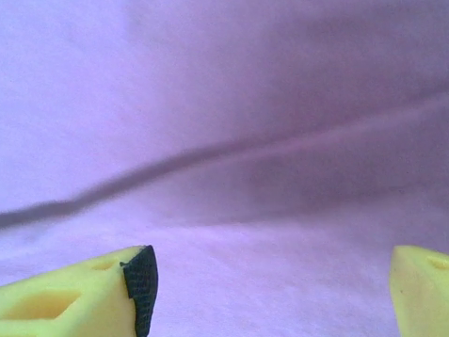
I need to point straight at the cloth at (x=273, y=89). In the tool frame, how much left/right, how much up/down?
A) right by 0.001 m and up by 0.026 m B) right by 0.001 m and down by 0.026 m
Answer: A
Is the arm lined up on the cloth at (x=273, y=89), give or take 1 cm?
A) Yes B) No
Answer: B
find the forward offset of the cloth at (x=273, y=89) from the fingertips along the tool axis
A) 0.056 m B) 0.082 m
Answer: A
